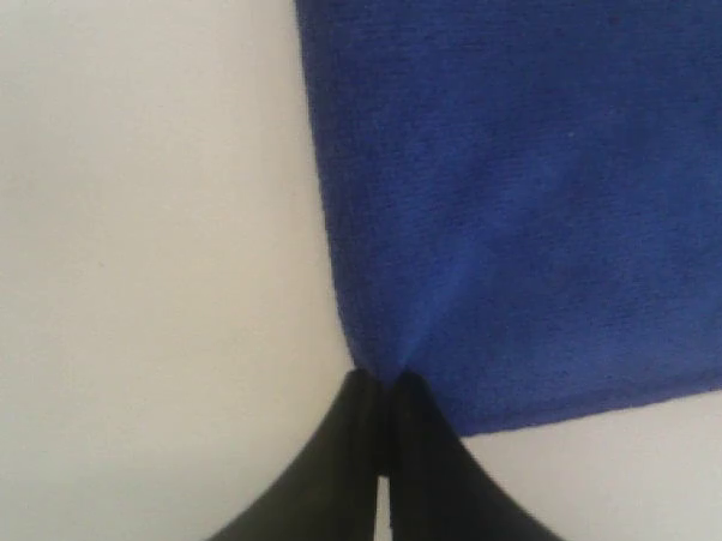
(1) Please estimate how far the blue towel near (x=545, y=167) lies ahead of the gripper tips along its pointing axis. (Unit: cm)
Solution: 1.9 cm
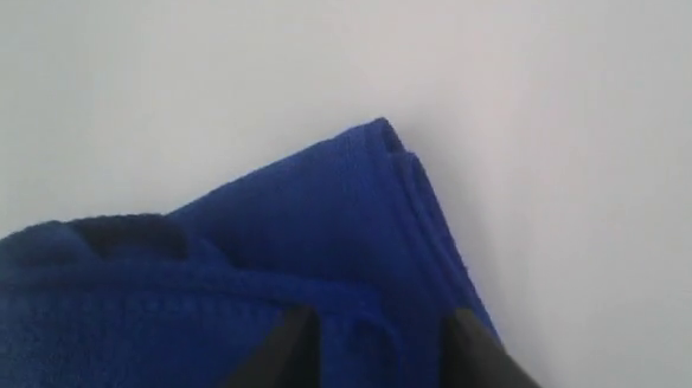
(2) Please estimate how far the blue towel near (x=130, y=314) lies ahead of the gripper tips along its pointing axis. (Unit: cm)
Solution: 2.6 cm
